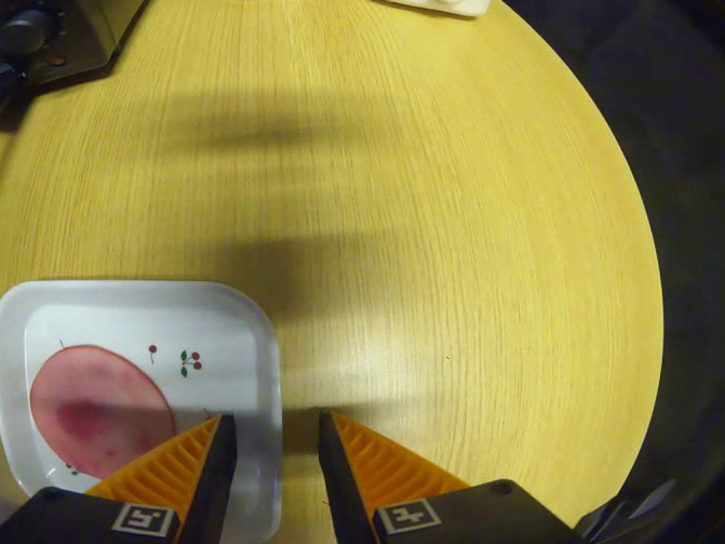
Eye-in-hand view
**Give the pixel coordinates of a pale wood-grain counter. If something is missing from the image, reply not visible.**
(443, 228)

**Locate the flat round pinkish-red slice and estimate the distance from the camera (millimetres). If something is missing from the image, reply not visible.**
(97, 407), 117 mm

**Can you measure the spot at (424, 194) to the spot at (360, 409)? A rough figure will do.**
~127 mm

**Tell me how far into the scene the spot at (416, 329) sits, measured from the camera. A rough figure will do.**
~166 mm

